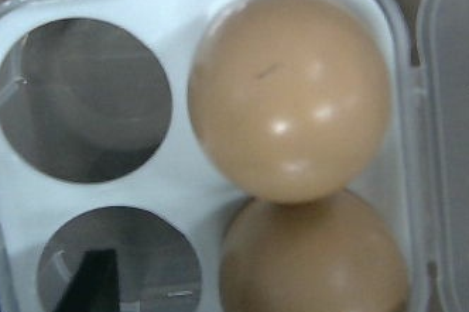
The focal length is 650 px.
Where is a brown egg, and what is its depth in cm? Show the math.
Location: (312, 273)
Edge pixels: (223, 305), (407, 287)
Apparent span = √((407 - 223)² + (305 - 287)²) = 185 px
Real span ≈ 3.9 cm
Depth = focal length · real span / apparent span = 650 · 3.9 / 185 = 13.7 cm
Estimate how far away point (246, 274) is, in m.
0.14
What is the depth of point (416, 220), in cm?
15.9
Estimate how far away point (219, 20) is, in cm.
13.4
